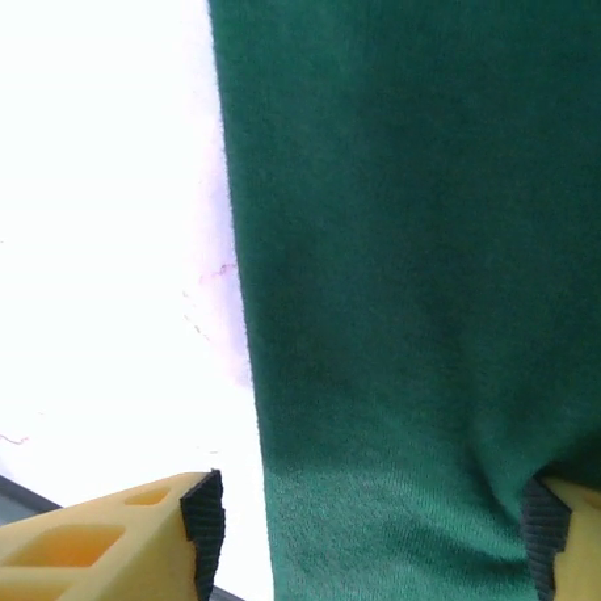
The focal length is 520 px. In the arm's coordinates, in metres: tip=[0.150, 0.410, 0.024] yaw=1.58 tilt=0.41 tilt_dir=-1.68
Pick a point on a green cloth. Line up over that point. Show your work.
Green cloth: pixel (503, 236)
Going straight down, the gripper lands at: (389, 476)
Offset right in the picture ≈ 0.016 m
Offset up in the picture ≈ 0.049 m
Picture right, in the arm's axes = (cos(yaw), sin(yaw)) = (cos(1.58), sin(1.58)) = (-0.009, 1.000)
Picture up, in the arm's axes = (-sin(yaw), cos(yaw)) = (-1.000, -0.009)
Move = offset right × picture right + offset up × picture up = 0.016 × (-0.009, 1.000) + 0.049 × (-1.000, -0.009) = (-0.049, 0.016) m
New position = tip + move = (0.150, 0.410) + (-0.049, 0.016) = (0.101, 0.426) m
Length of the move = √((-0.049)² + 0.016²) = 0.052 m
Lined up before moving (within 0.02 m)? 0.052 ≥ 0.02, so no
